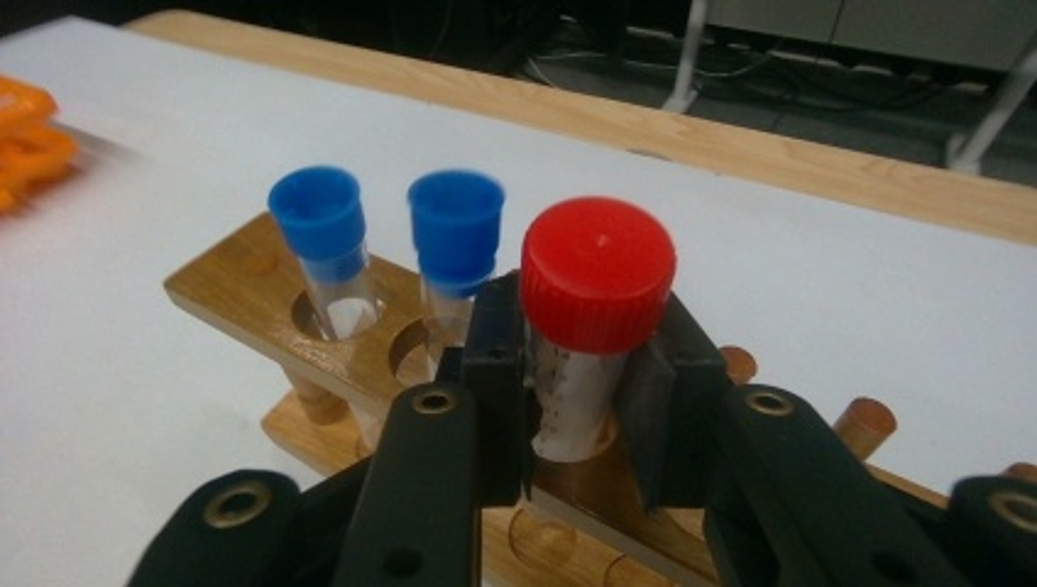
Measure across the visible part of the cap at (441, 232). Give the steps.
Real size: about 1.4 cm
Edges: (412, 232), (497, 232)
Apparent size = 497 - 412 = 85 px
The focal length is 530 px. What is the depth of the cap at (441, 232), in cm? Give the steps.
Depth = focal length * real size / apparent size = 530 * 1.4 / 85 = 8.7 cm
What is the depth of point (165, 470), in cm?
18.8
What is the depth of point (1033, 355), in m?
0.218
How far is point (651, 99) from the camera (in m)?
1.657
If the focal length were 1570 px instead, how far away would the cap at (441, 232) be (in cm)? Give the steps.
Depth = focal length * real size / apparent size = 1570 * 1.4 / 85 = 25.9 cm
